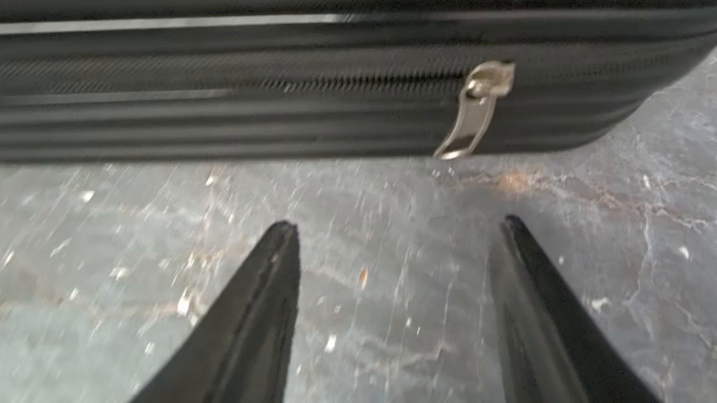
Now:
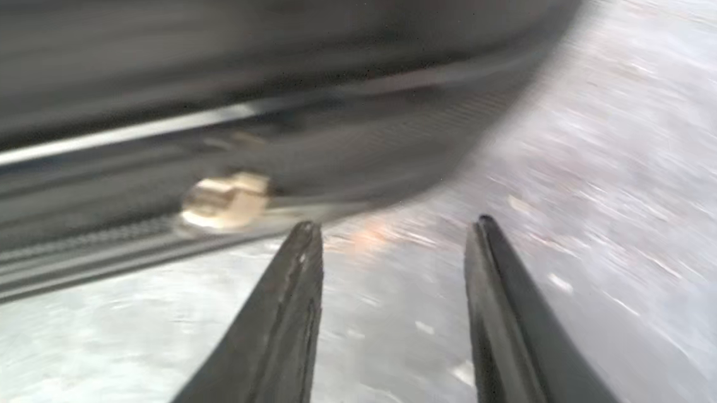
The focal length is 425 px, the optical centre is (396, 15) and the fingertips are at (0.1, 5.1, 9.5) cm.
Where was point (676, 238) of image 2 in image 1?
out of view
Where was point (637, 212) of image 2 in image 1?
out of view
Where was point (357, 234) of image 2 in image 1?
[502, 176]
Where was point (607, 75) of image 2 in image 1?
out of view
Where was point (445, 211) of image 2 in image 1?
[580, 174]
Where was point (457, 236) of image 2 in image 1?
[589, 195]
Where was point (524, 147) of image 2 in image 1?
[653, 136]
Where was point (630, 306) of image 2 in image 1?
out of view
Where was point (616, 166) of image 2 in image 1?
out of view
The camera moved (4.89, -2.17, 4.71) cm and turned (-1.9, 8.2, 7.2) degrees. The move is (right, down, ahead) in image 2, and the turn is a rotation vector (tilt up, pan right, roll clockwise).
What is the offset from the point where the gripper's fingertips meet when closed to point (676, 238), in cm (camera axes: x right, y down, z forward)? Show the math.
Match in image 1: out of view, so can't triangulate
Depth ≈ 18.2 cm
Right of the camera ≈ 12.0 cm
Down from the camera ≈ 8.9 cm
From the fingertips = (right, down, depth) − fingertips = (12.0, 8.9, 18.2) − (0.1, 5.1, 9.5) = (11.9, 3.8, 8.7) cm
Would closing now pinch that exact spot? no
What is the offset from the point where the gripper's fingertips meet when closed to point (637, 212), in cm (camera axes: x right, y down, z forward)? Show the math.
Match in image 1: out of view, so can't triangulate
Depth ≈ 18.7 cm
Right of the camera ≈ 10.6 cm
Down from the camera ≈ 8.1 cm
From the fingertips = (right, down, depth) − fingertips = (10.6, 8.1, 18.7) − (0.1, 5.1, 9.5) = (10.5, 3.0, 9.2) cm
Would closing now pinch that exact spot? no
